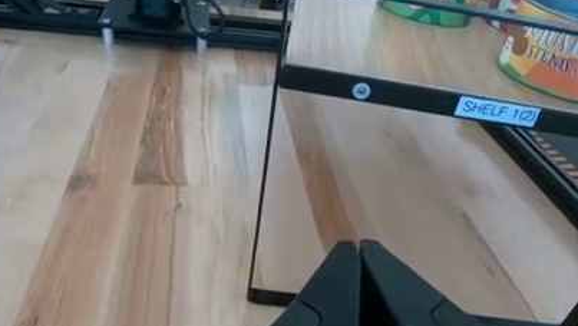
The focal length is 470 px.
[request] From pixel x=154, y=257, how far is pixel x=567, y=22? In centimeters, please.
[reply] 25.6 centimeters
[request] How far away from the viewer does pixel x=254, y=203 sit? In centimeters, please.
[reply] 35.0 centimeters
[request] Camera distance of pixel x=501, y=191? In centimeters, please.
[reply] 41.0 centimeters
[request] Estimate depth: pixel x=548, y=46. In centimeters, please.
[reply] 20.8 centimeters
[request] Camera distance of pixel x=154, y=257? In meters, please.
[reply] 0.293 meters
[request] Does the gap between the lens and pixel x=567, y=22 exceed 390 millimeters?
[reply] no
